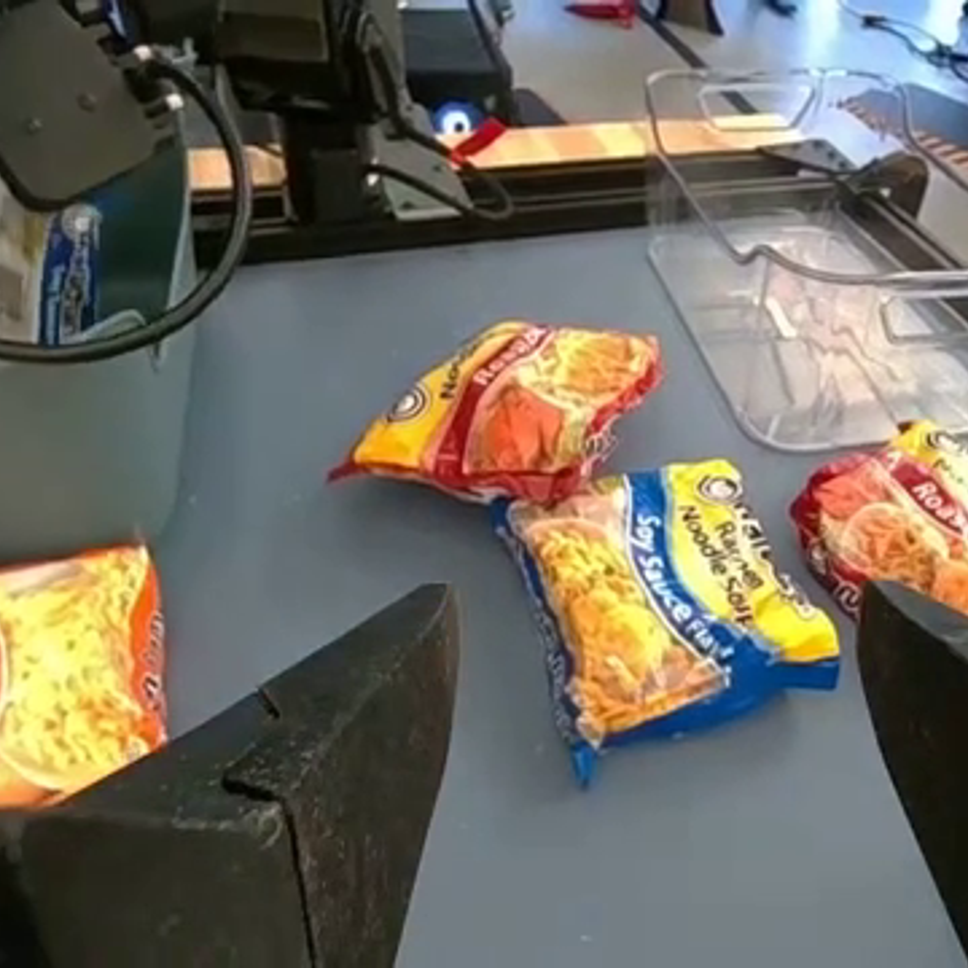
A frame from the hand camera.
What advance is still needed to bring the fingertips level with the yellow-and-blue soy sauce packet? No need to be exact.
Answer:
0.18 meters
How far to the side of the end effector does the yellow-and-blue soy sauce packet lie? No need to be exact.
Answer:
right: 0.02 meters
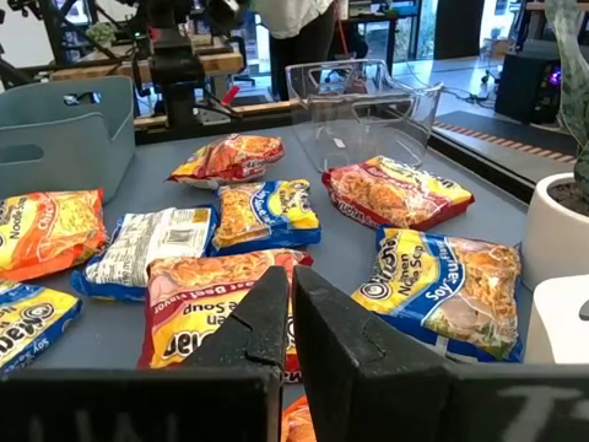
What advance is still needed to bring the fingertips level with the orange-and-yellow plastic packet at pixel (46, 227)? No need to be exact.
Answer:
0.25 meters
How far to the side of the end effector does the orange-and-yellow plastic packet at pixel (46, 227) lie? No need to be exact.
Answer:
left: 0.21 meters
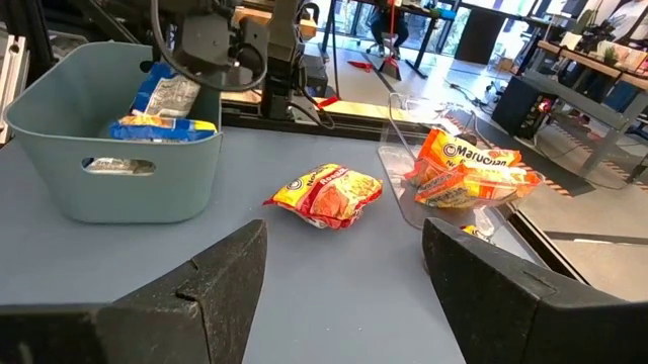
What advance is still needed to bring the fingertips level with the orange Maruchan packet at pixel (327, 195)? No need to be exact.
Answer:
0.26 meters
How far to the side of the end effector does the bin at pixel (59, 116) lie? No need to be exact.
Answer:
left: 0.30 meters
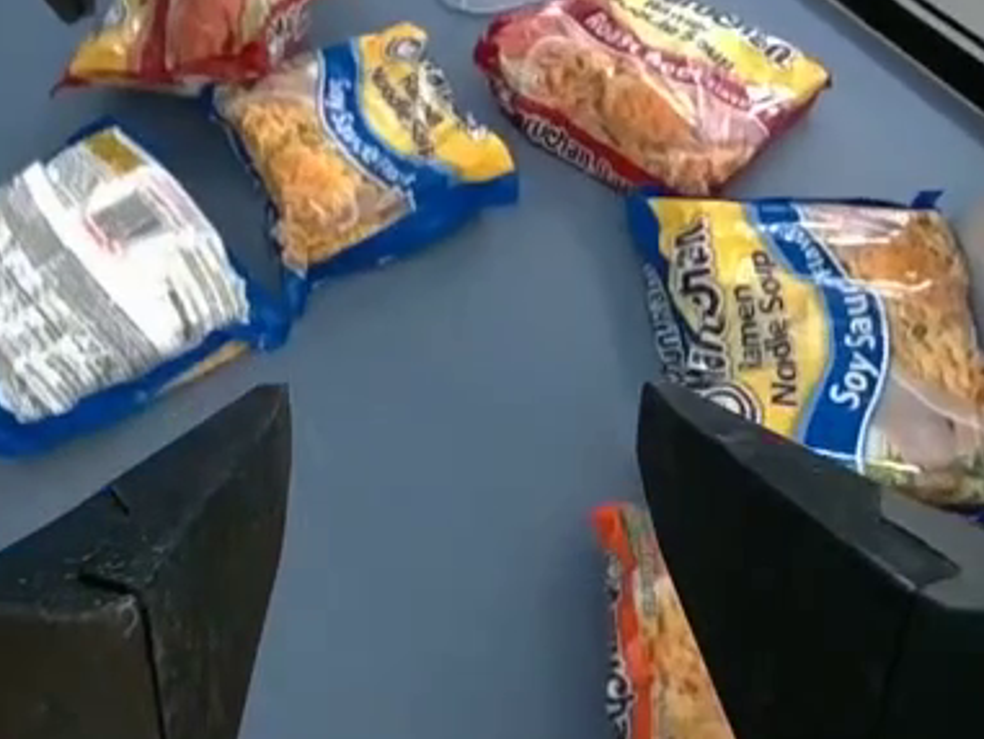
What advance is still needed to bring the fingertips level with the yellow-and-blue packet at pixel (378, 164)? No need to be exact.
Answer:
0.23 meters
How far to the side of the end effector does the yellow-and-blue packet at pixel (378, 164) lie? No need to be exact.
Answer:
left: 0.02 meters
